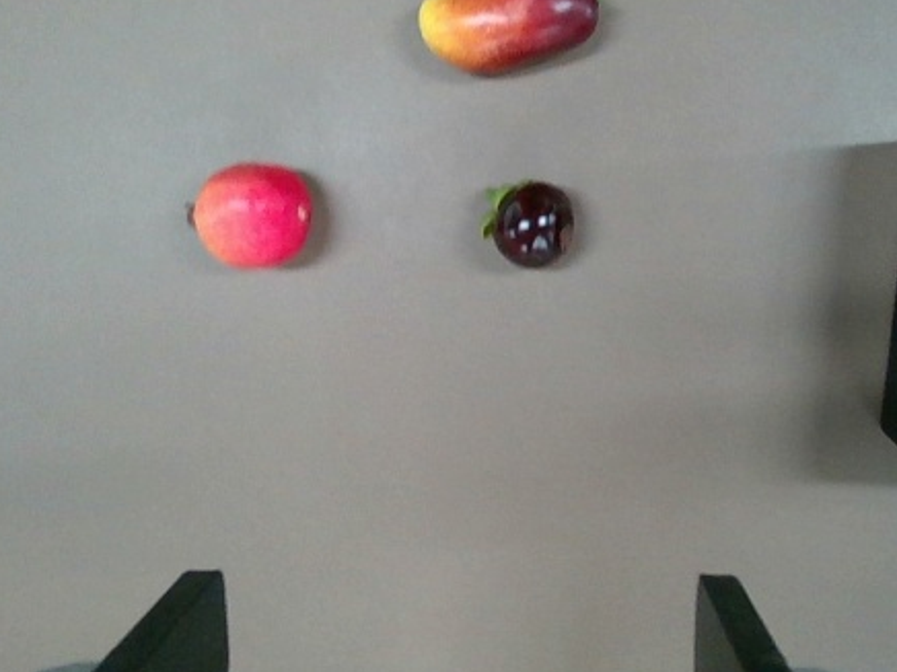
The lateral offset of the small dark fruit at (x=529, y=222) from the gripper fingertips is 2.3 centimetres right.
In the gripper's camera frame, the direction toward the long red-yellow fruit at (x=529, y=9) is up.
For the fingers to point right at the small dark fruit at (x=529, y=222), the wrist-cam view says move up.
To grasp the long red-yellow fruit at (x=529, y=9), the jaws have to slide right.
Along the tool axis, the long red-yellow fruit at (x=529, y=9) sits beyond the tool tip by 37.7 centimetres.
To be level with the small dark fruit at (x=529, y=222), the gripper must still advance 38.9 centimetres.
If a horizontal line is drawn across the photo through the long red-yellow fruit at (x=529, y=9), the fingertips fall below it.
